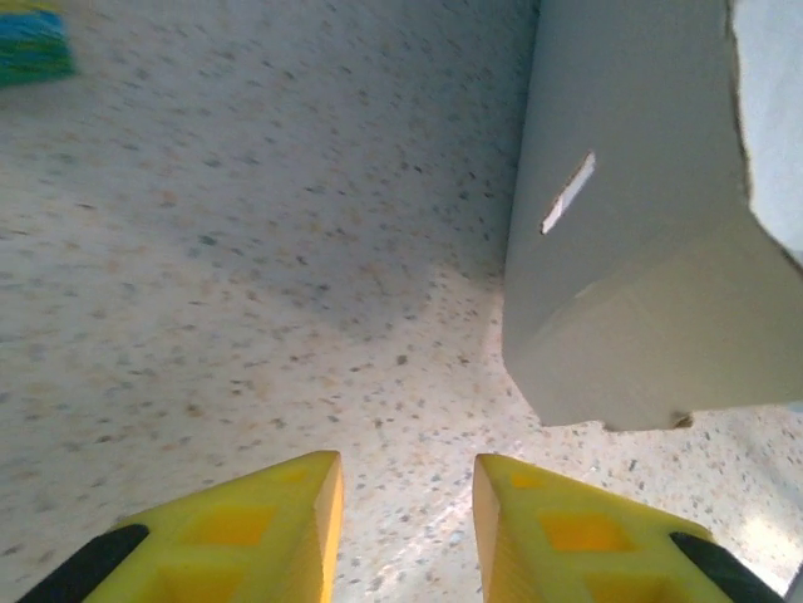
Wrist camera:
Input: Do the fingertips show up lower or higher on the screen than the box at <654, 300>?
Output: lower
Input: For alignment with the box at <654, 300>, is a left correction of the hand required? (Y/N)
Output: N
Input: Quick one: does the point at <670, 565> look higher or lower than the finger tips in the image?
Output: lower
